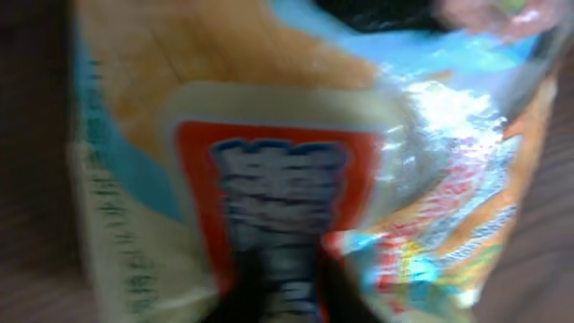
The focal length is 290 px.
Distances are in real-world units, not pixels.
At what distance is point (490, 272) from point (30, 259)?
181 millimetres

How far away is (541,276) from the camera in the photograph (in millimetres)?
138

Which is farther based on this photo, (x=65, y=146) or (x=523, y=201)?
(x=523, y=201)

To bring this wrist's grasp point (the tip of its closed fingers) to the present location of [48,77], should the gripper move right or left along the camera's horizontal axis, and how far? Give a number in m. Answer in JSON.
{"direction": "left", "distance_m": 0.071}

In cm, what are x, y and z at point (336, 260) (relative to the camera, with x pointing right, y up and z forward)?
(1.4, -2.9, 8.5)

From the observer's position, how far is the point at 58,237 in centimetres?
9.4

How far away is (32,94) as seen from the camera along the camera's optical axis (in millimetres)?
86

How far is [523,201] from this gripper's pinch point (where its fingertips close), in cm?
11.2

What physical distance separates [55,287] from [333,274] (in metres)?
0.093

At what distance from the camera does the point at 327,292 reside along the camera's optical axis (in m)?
0.069

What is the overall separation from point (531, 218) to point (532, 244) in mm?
13

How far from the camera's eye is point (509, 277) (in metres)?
0.135

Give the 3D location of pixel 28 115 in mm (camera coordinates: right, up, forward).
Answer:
(-79, 14, 87)

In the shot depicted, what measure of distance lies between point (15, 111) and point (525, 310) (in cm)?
22.1

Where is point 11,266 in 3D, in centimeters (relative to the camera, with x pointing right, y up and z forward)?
(-8.9, -3.4, 9.3)

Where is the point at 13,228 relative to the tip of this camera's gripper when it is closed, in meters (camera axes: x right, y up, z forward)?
(-0.086, 0.013, -0.004)

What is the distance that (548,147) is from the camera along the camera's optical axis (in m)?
0.126

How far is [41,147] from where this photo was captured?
89 millimetres

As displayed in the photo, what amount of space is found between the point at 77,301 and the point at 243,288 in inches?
2.66

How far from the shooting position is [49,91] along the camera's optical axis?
87 millimetres

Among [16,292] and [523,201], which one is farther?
[523,201]

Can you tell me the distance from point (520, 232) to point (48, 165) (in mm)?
188

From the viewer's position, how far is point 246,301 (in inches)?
2.82
